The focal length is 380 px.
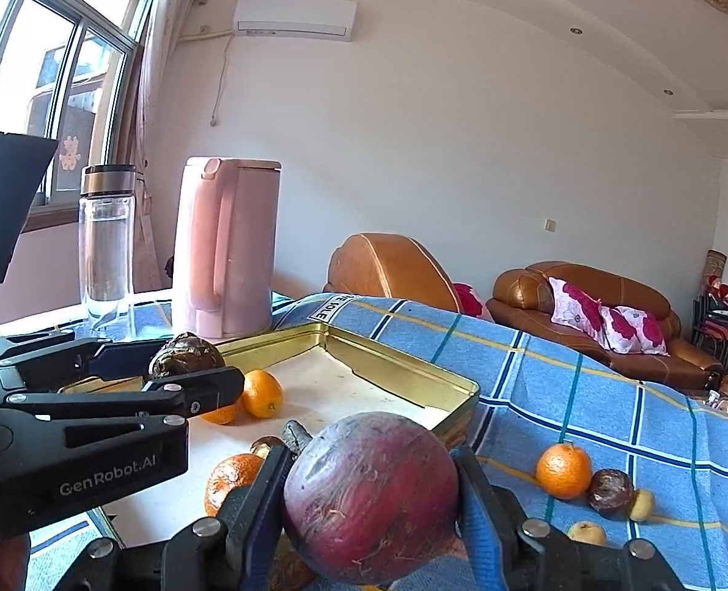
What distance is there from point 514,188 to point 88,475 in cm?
292.1

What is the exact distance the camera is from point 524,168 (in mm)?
2563

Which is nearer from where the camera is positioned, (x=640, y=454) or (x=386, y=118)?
(x=640, y=454)

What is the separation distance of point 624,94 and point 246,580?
3.93 m

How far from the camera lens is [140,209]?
1.99 meters

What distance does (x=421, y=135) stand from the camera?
7.992 ft

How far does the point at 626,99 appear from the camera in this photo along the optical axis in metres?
2.48

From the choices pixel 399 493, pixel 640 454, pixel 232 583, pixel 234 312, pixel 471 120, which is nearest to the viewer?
pixel 232 583

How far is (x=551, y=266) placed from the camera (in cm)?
259.0

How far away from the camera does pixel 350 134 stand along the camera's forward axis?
238.4 cm

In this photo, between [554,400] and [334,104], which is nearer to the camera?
[554,400]

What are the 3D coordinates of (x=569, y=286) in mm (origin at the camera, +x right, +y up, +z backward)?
(1398, 108, -2306)

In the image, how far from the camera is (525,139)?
2.51 m

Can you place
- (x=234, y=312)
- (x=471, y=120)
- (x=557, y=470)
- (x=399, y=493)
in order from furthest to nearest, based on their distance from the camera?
(x=471, y=120) > (x=234, y=312) > (x=557, y=470) > (x=399, y=493)

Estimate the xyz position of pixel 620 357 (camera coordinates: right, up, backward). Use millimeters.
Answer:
(1622, -325, -1957)

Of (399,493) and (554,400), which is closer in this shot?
(399,493)

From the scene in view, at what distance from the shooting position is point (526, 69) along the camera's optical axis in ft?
7.77

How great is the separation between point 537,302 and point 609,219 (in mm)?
1273

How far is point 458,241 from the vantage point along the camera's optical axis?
8.643ft

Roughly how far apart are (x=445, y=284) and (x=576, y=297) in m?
1.41

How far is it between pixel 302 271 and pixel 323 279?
151 millimetres

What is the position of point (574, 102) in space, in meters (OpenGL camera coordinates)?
(1.692, 1.675, -2.464)

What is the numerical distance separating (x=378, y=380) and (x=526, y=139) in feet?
9.14
